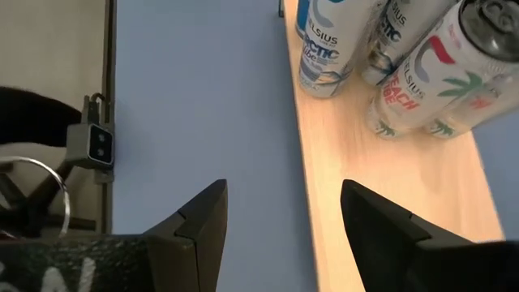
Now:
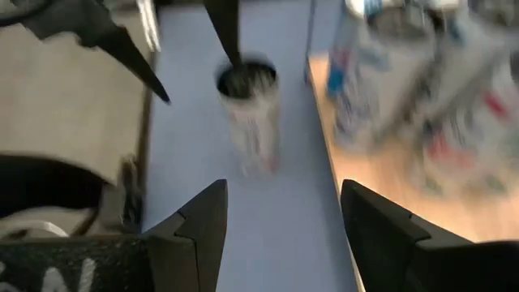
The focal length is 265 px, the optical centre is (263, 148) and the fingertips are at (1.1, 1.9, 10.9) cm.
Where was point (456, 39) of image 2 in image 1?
out of view
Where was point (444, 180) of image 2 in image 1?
[397, 125]
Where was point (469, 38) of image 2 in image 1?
out of view
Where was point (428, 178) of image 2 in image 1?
[383, 122]
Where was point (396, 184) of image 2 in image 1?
[355, 127]
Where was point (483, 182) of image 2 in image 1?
[434, 126]
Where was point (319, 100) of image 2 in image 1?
[289, 31]
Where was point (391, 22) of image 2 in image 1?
out of view
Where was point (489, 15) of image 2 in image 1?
out of view
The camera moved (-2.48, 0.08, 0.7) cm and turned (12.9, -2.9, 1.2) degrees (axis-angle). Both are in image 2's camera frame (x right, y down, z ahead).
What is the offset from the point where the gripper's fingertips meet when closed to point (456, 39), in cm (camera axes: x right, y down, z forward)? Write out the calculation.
Same point in image 1: out of view, so can't triangulate
Depth by eye ≈ 19.8 cm
Right of the camera ≈ 14.6 cm
Down from the camera ≈ -8.3 cm
Offset = (right, down, depth) - fingertips = (14.6, -8.3, 19.8) - (1.1, 1.9, 10.9) = (13.5, -10.2, 8.9) cm
Would the fingertips close on that exact spot? no
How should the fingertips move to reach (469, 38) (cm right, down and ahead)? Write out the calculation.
Same point in image 1: out of view, so can't triangulate
Depth by eye ≈ 18.8 cm
Right of the camera ≈ 14.8 cm
Down from the camera ≈ -7.9 cm
Offset = (right, down, depth) - fingertips = (14.8, -7.9, 18.8) - (1.1, 1.9, 10.9) = (13.7, -9.8, 7.9) cm
Would the fingertips close on that exact spot? no
